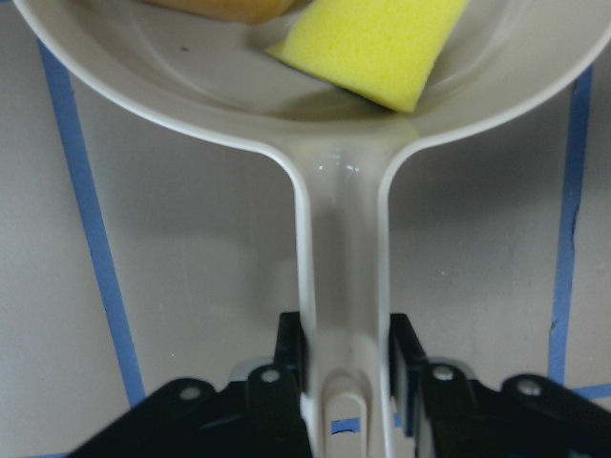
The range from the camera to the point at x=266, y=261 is 23.0 cm.
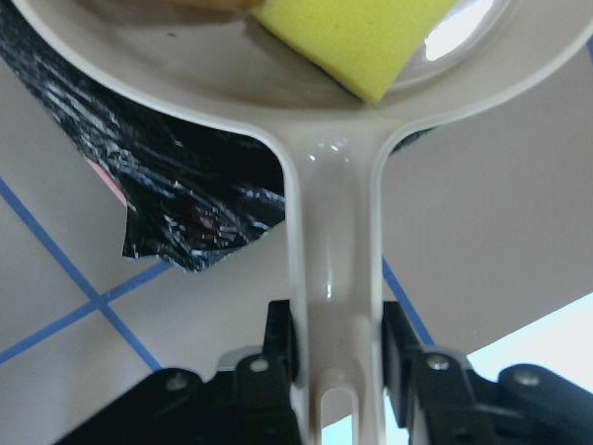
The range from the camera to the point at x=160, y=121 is 27.2 cm.
